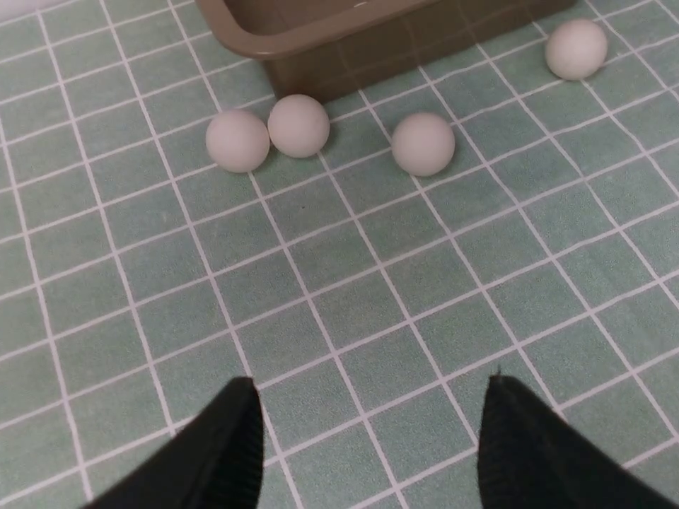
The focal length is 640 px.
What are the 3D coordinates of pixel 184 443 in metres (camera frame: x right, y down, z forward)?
(-0.022, 0.027, 0.090)

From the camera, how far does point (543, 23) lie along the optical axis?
1.567ft

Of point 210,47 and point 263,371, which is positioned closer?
point 263,371

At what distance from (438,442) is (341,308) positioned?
0.093m

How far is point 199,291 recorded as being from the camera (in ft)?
1.258

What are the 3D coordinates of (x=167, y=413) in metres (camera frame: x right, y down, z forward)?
(-0.093, 0.086, 0.348)

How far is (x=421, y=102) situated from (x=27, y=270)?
277 millimetres

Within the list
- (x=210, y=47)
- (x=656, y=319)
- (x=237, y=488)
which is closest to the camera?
(x=237, y=488)

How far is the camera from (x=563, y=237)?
0.388 metres

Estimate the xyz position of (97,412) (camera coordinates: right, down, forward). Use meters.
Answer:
(-0.131, 0.086, 0.351)

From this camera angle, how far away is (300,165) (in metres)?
0.426

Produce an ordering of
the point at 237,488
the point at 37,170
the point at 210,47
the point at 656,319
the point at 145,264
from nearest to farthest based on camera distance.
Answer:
the point at 237,488 → the point at 656,319 → the point at 145,264 → the point at 37,170 → the point at 210,47

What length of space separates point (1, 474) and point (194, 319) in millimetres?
125

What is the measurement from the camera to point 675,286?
14.54 inches

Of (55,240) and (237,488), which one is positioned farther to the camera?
(55,240)

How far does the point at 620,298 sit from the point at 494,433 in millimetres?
297

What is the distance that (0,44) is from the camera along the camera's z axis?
49.5 cm

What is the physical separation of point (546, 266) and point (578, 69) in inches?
5.70

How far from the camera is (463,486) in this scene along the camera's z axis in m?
0.322

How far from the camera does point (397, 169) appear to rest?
420mm

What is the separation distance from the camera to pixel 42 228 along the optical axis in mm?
411

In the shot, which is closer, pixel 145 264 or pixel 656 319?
pixel 656 319

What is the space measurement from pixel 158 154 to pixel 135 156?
0.049ft
